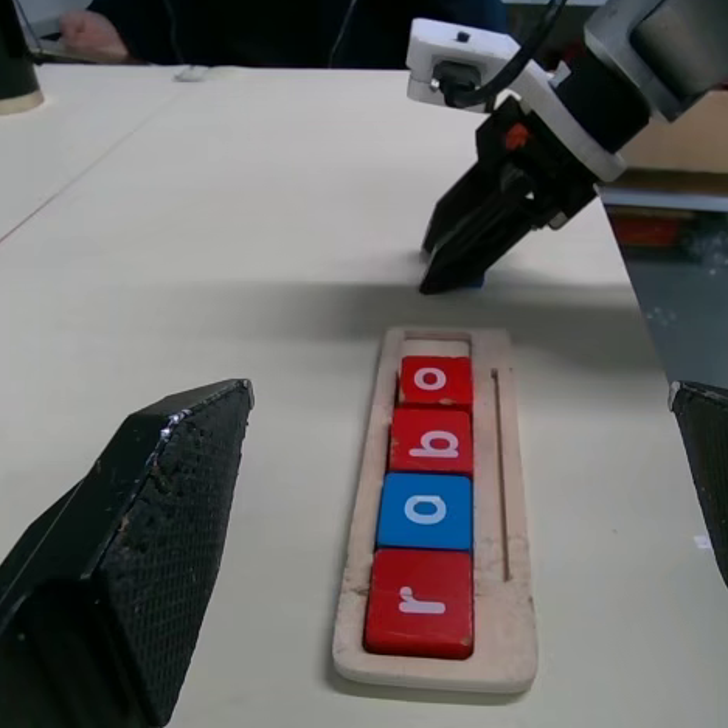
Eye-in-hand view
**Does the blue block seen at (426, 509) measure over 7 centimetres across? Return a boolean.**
false

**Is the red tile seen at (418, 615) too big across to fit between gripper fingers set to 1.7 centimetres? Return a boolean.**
true

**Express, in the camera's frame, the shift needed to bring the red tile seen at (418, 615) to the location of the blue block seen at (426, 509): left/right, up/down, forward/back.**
right by 0.3 centimetres, up by 2.4 centimetres and forward by 3.0 centimetres

